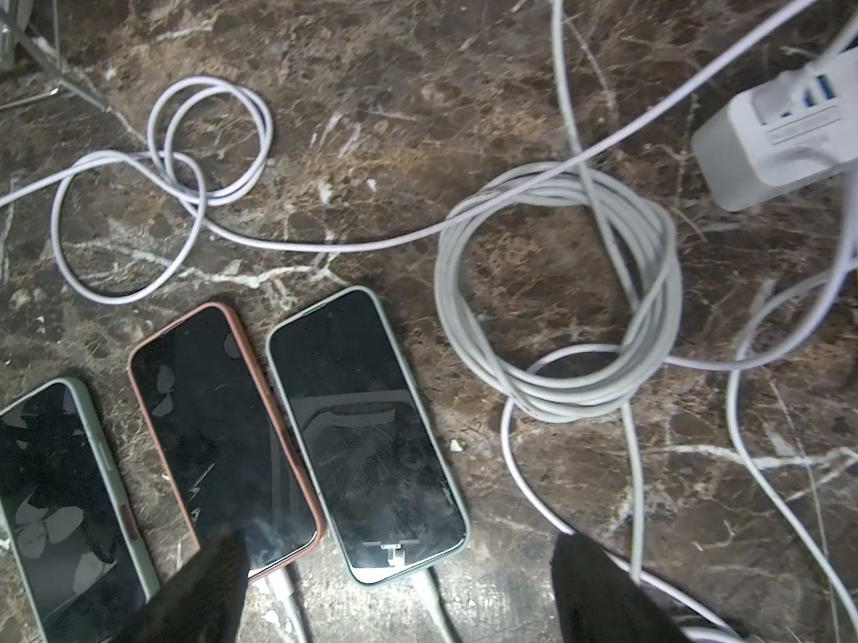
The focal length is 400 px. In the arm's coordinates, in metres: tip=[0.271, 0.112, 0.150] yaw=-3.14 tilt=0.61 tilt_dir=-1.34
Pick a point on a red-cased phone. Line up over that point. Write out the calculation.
Red-cased phone: at (224, 442)
Going straight down, the gripper lands at: (432, 450)
Error right in the image ≈ -0.124 m
Error up in the image ≈ 0.001 m
Image right, in the arm's axes = (cos(yaw), sin(yaw)) = (cos(-3.14), sin(-3.14)) = (-1.000, -0.002)
Image up, in the arm's axes = (-sin(yaw), cos(yaw)) = (0.002, -1.000)
Move = error right × image right + error up × image up = -0.124 × (-1.000, -0.002) + 0.001 × (0.002, -1.000) = (0.124, -0.001) m
New position = tip + move = (0.271, 0.112) + (0.124, -0.001) = (0.395, 0.111) m
Length of the move = √(0.124² + (-0.001)²) = 0.124 m
Lined up already (within 0.02 m)? 0.124 ≥ 0.02, so no
